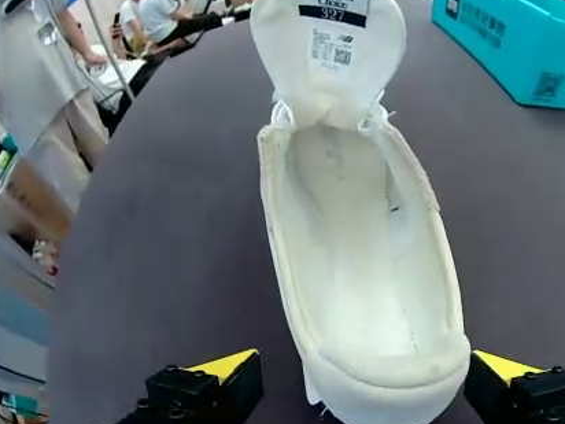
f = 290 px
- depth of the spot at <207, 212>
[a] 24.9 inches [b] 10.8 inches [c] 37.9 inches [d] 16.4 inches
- b
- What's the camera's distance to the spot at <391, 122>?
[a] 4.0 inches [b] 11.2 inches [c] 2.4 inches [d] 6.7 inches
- b
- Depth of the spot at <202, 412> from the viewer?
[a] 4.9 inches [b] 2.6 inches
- b
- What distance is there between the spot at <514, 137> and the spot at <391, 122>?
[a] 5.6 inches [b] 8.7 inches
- a
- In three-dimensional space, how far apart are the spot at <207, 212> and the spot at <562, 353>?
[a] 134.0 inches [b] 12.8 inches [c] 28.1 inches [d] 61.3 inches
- b
